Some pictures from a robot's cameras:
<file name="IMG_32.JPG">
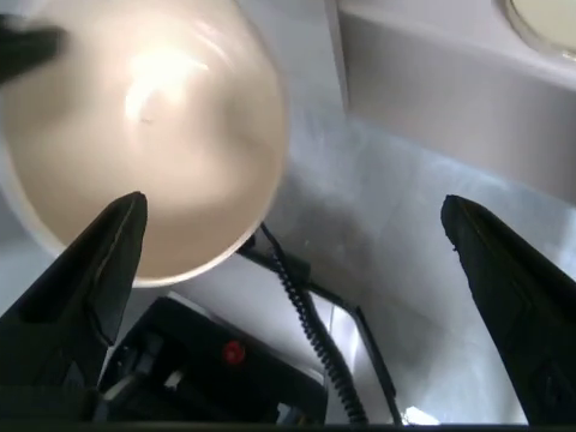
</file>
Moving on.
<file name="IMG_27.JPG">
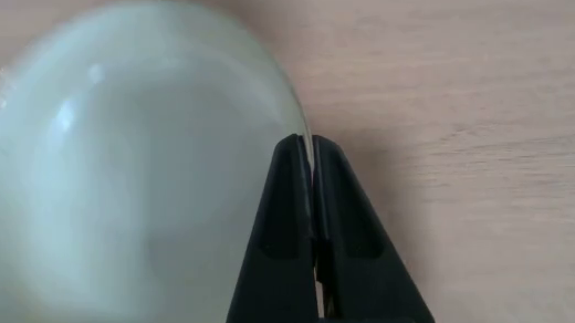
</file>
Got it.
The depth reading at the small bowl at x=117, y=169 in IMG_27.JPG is 157 millimeters.
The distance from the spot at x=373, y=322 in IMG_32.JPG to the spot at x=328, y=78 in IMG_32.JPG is 448 millimeters.
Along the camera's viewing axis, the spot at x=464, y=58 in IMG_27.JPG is 161 millimeters out.
